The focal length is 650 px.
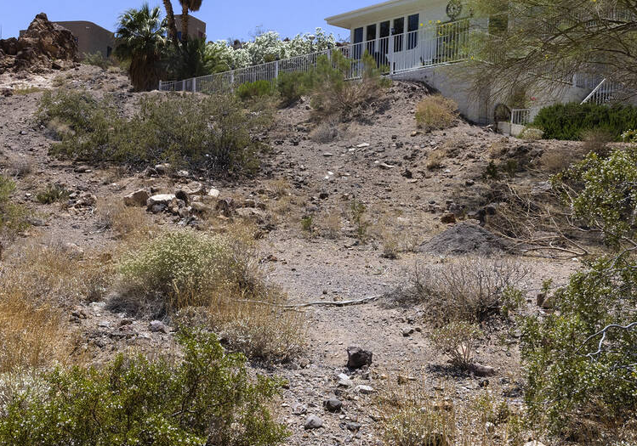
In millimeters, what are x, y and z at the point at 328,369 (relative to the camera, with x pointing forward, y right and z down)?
(5274, 77, 1186)

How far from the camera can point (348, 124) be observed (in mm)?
19658

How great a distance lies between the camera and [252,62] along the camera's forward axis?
117 feet

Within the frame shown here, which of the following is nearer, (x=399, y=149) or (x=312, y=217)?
(x=312, y=217)

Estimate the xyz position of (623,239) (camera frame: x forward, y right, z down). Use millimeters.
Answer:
(4815, 2181, 114)

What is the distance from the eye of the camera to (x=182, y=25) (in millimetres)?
33447

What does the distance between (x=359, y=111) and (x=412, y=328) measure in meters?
14.6

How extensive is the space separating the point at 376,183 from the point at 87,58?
25525 millimetres

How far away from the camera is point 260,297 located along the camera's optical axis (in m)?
7.12

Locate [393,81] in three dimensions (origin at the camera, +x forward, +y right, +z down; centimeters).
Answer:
(2152, 244, -465)

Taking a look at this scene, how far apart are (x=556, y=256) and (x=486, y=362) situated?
4.60 m

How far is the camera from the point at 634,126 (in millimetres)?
15982

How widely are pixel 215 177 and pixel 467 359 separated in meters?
11.5

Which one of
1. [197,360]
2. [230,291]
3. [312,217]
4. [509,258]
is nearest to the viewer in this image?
[197,360]

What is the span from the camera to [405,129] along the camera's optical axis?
731 inches

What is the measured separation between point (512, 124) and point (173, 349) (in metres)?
15.9

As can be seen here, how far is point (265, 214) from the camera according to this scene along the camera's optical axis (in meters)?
13.3

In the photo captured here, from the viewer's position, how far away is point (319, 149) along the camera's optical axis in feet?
59.8

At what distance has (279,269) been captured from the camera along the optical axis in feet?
31.2

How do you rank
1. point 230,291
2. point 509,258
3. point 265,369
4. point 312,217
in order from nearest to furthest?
point 265,369, point 230,291, point 509,258, point 312,217

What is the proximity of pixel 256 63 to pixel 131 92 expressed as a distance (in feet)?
34.0

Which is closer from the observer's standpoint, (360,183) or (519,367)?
(519,367)

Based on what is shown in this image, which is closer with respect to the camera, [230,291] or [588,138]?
[230,291]
